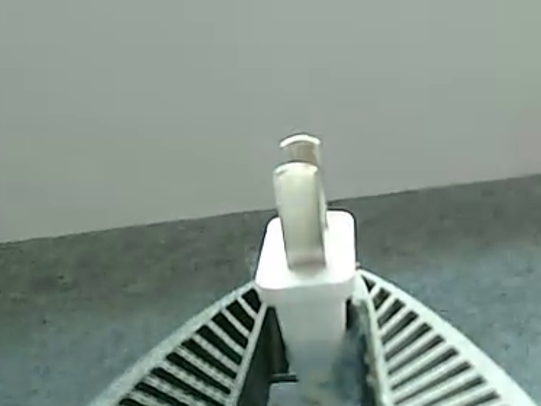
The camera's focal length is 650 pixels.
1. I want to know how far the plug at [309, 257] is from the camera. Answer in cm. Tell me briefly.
About 11.4 cm from the camera.
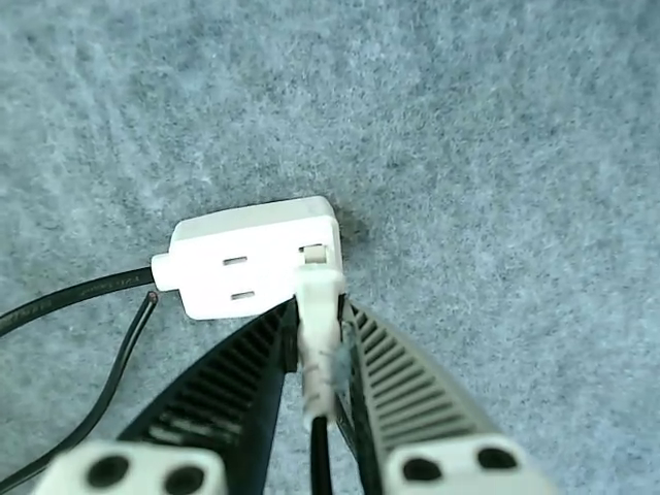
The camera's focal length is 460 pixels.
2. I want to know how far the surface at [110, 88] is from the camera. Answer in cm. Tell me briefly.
About 13.7 cm from the camera.
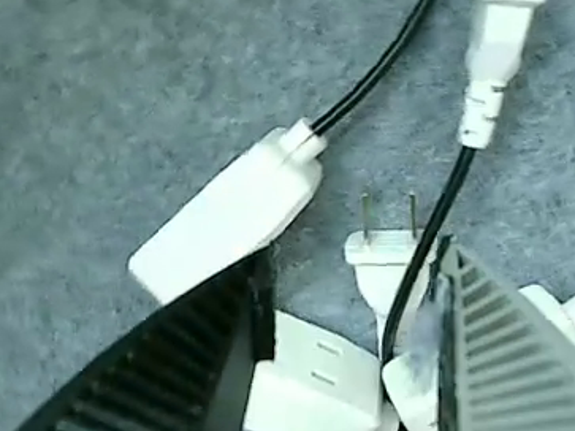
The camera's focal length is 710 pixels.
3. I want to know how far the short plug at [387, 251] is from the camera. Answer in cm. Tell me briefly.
About 20.1 cm from the camera.
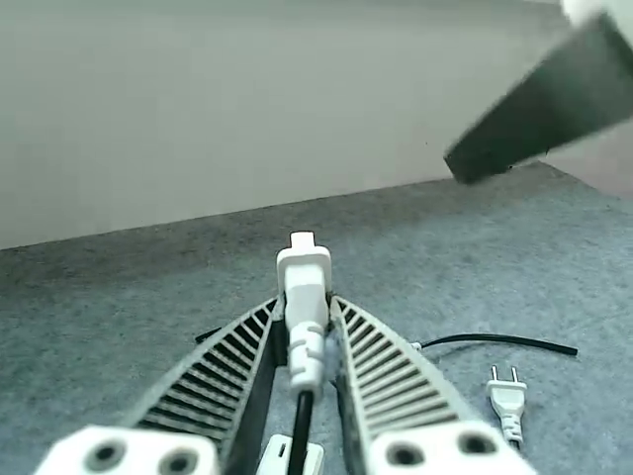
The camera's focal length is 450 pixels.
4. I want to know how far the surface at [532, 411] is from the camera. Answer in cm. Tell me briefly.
About 30.2 cm from the camera.
